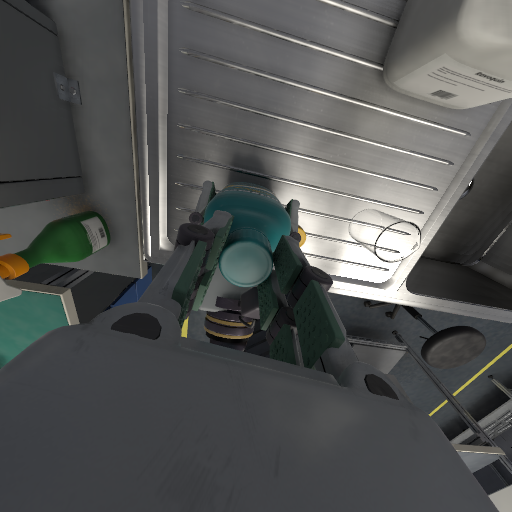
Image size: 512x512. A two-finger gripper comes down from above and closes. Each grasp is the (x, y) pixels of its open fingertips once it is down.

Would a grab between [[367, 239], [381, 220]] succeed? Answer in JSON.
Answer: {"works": false, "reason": "too_narrow"}

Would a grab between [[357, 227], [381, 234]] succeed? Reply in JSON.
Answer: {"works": true}

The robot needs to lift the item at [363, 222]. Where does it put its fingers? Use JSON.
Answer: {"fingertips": [[357, 250], [393, 207]]}

